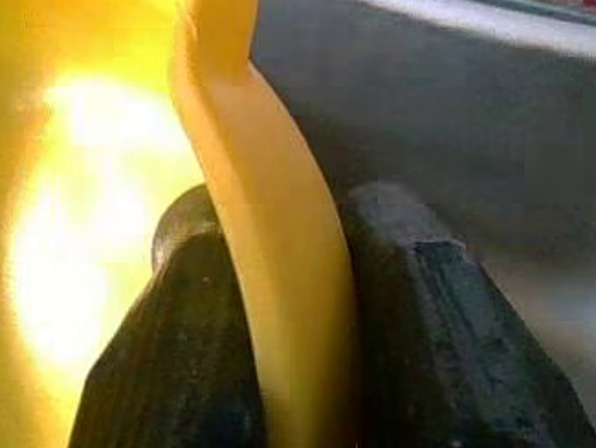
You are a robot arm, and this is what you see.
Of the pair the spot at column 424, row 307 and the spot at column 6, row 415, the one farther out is the spot at column 6, row 415.
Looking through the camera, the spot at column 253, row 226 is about 61mm away.
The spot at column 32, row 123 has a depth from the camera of 126mm.
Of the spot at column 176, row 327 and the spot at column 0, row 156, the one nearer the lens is the spot at column 176, row 327.
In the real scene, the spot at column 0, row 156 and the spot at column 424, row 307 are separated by 91mm, point to point.
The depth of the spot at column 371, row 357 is 69mm.
